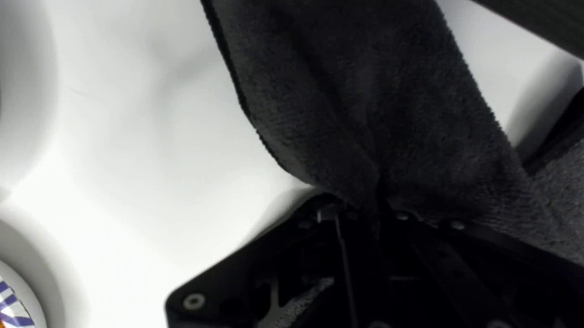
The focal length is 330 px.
1. For this image, is the camera closer to point (247, 158) or not, when compared with point (351, 38)?
(a) Yes
(b) No
(b)
2. How long would a straight line from the grey rag seen at (356, 104) to point (397, 193) be?
(a) 98 millimeters
(b) 45 millimeters
(b)
3. From this vantage point, how far off is point (273, 192)?
(a) 97 millimeters
(b) 184 millimeters
(b)
4. Which is farther away in this picture, point (548, 148) or point (342, 194)?
(a) point (548, 148)
(b) point (342, 194)
(a)
5. Depth to the grey rag seen at (356, 104), please.
(a) 150 millimeters
(b) 70 millimeters
(c) 322 millimeters
(d) 690 millimeters
(a)
